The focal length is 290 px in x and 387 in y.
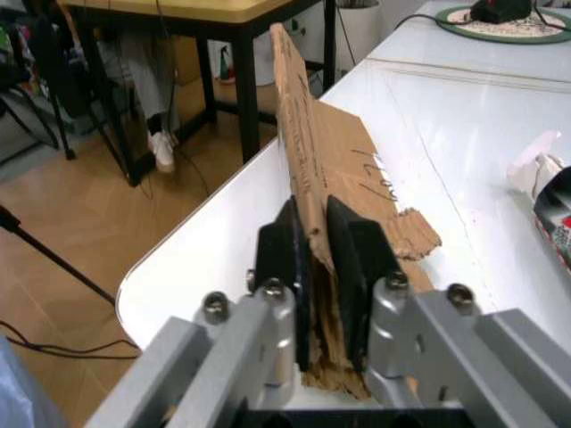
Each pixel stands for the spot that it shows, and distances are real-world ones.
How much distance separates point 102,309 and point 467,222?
1296 millimetres

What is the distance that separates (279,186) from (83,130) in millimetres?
2353

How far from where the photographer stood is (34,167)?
1.819 meters

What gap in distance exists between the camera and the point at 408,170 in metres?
0.229

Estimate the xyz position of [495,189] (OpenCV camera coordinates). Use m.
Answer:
(0.155, -0.013, 0.208)

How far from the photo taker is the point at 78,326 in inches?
42.88

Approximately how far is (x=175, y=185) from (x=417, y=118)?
1.549m

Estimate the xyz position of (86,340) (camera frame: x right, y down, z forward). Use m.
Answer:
(-0.721, 0.352, 1.052)

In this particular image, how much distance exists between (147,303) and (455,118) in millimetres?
292

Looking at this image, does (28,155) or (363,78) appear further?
(28,155)

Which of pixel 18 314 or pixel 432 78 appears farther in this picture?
pixel 18 314

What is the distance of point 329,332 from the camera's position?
11.6 centimetres

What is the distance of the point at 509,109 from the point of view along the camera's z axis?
28.8cm

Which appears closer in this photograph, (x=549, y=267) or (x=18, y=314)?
(x=549, y=267)

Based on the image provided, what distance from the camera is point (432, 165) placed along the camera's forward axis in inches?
9.14

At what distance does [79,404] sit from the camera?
2.987 feet

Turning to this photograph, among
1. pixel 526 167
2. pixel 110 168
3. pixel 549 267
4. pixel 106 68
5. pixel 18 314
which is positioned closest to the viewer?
pixel 549 267

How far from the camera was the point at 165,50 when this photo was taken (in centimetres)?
140.8

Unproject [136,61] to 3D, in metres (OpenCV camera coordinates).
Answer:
(-0.685, -0.533, 1.350)

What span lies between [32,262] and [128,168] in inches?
21.17

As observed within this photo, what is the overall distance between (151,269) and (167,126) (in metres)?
1.508

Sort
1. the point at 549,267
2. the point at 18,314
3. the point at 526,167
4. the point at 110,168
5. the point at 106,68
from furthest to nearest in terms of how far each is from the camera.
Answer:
the point at 110,168, the point at 106,68, the point at 18,314, the point at 526,167, the point at 549,267

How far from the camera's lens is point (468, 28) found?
1.540 ft
